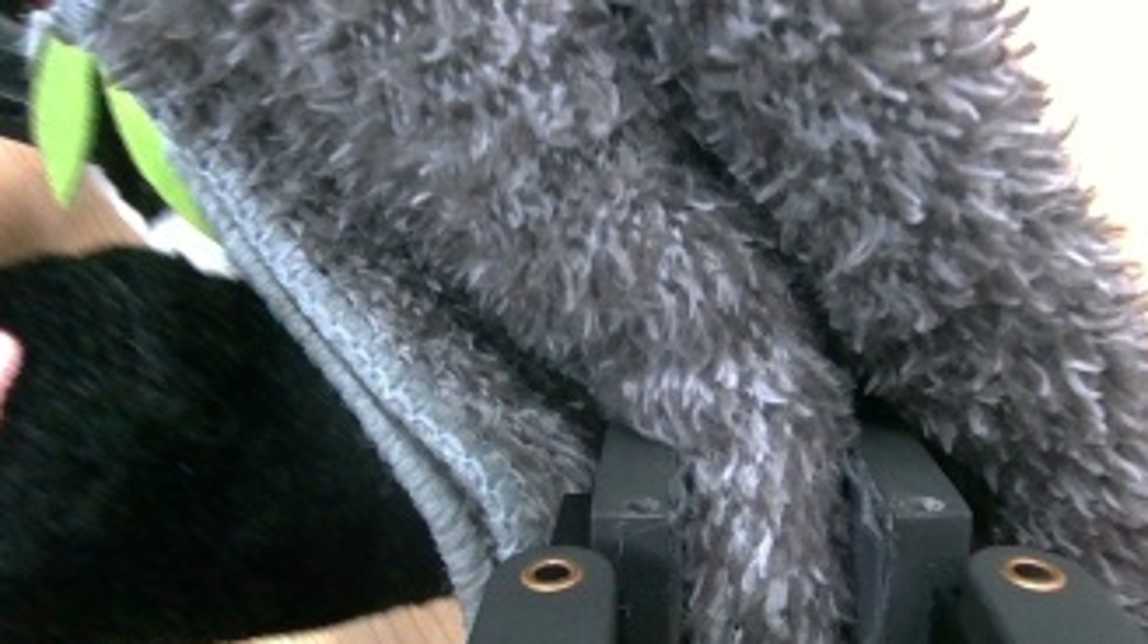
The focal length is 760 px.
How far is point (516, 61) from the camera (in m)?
0.085
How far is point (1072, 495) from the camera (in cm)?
8.4
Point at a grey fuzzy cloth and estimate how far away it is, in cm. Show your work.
Location: (673, 211)
Edges: (420, 506), (1023, 74)
Apparent size = √((1023 - 420)² + (506 - 74)²) = 742 px
Real size ≈ 8.7 cm
Depth = focal length × real size / apparent size = 760 × 8.7 / 742 = 8.9 cm
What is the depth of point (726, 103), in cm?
8.5
